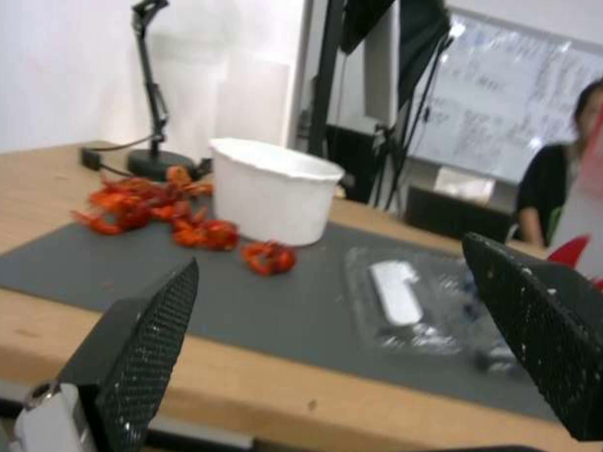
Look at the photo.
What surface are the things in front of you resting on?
A wooden table with a dark grey mat.

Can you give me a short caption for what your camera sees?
Red crayfish-like objects lie beside a white tub on a table, with a lamp and a whiteboard behind.

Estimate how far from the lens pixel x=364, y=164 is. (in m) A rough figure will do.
In camera coordinates, pixel x=364, y=164 has a depth of 2.7 m.

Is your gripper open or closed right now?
It's open.

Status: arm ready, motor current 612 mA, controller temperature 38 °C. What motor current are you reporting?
My motor current is 612 mA.

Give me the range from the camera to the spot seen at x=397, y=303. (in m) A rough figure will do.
The distance from the camera to the spot seen at x=397, y=303 is 0.3 m.

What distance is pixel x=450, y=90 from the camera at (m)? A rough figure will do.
In this image, the depth of pixel x=450, y=90 is roughly 2.5 m.

